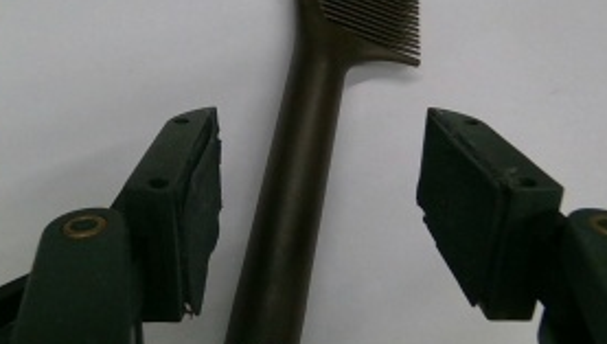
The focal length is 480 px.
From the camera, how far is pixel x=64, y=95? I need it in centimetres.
14.7 cm
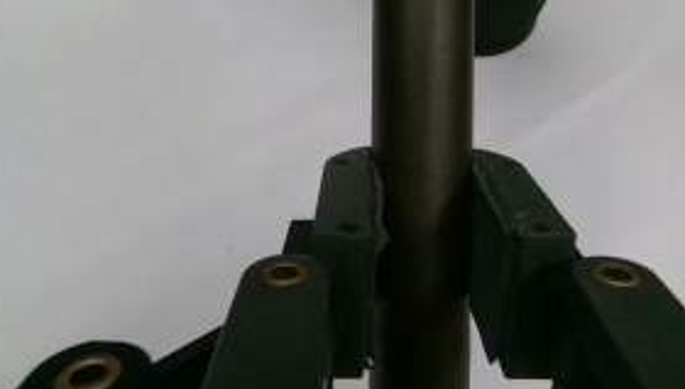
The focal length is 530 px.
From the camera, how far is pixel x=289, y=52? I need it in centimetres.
27.7 cm
